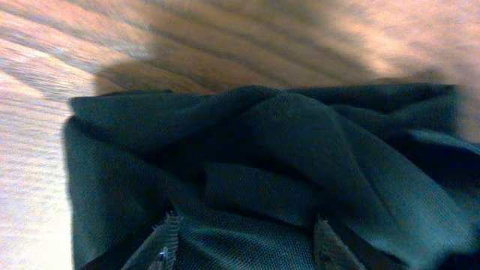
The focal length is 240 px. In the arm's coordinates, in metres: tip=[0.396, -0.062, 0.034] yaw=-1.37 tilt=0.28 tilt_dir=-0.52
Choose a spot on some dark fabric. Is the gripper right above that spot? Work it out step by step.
Dark fabric: pixel (256, 157)
Going straight down, the gripper lands at: (239, 221)
Error right in the picture ≈ 0.012 m
Error up in the picture ≈ 0.019 m
Picture right, in the arm's axes = (cos(yaw), sin(yaw)) = (cos(-1.37), sin(-1.37)) = (0.199, -0.980)
Picture up, in the arm's axes = (-sin(yaw), cos(yaw)) = (0.980, 0.199)
Move = error right × picture right + error up × picture up = 0.012 × (0.199, -0.980) + 0.019 × (0.980, 0.199) = (0.021, -0.008) m
Target = tip + move = (0.396, -0.062) + (0.021, -0.008) = (0.417, -0.070) m
Distance to move = √(0.021² + (-0.008)²) = 0.022 m
Lined up (within 0.02 m)? 0.022 ≥ 0.02, so no
